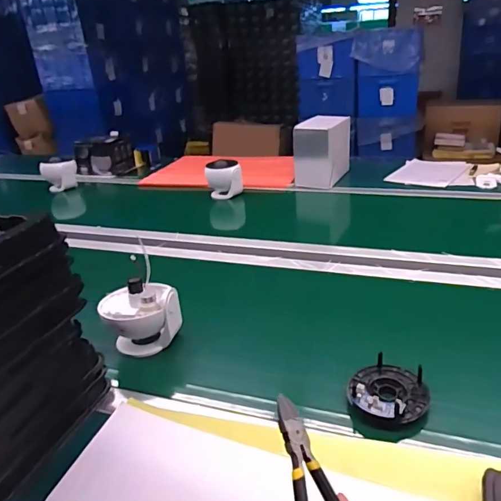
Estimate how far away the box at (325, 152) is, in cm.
145.3
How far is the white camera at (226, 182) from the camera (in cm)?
139.4
